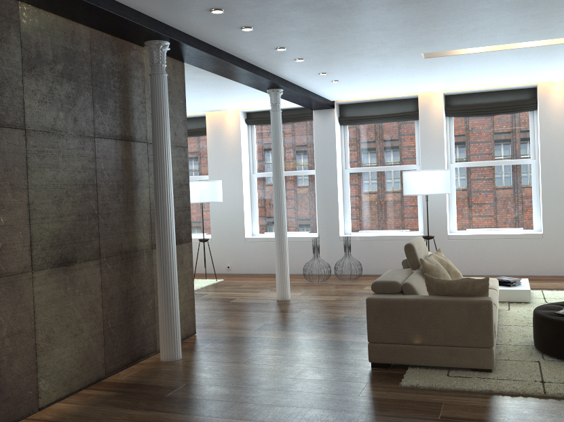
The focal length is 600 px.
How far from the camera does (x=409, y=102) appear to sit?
401 inches

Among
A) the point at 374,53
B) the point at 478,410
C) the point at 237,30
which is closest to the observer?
the point at 478,410

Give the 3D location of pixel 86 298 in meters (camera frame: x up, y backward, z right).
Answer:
(-0.70, -4.86, -1.55)

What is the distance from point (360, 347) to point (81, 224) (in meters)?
2.73

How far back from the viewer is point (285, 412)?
13.4 feet

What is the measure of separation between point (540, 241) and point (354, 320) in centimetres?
411

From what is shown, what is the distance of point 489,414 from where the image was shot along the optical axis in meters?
3.86

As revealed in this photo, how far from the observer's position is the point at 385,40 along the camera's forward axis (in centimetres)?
611

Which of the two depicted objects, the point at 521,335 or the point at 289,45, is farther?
the point at 289,45

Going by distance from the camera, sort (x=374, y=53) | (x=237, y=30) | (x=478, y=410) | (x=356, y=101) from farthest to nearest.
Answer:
(x=356, y=101) → (x=374, y=53) → (x=237, y=30) → (x=478, y=410)

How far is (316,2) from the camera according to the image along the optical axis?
477 cm

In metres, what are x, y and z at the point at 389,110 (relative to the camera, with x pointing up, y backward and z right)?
(1.74, -10.29, 1.86)

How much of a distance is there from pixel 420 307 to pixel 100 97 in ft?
10.4

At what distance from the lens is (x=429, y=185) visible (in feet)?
28.3

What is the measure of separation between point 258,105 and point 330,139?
137cm

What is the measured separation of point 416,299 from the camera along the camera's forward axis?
15.8 ft

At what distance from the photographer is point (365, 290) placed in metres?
8.78

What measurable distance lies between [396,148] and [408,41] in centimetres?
431

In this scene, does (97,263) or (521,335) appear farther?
(521,335)

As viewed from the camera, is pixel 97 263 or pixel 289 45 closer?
pixel 97 263

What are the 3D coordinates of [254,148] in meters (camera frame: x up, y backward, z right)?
(1.19, -11.30, -0.51)

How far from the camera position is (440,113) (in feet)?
31.9

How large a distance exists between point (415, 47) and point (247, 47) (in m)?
1.82
